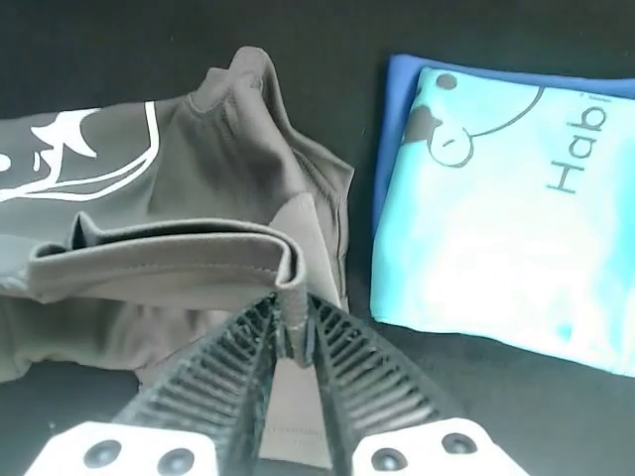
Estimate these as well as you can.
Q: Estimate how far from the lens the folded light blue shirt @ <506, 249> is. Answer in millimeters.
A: 241 mm.
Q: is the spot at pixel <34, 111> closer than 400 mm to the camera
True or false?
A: True.
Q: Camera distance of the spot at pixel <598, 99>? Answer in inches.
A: 10.0 in.
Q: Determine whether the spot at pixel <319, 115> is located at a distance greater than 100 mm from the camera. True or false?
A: True.
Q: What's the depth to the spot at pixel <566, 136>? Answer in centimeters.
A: 25.1 cm.
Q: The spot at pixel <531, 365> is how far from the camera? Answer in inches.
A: 11.2 in.
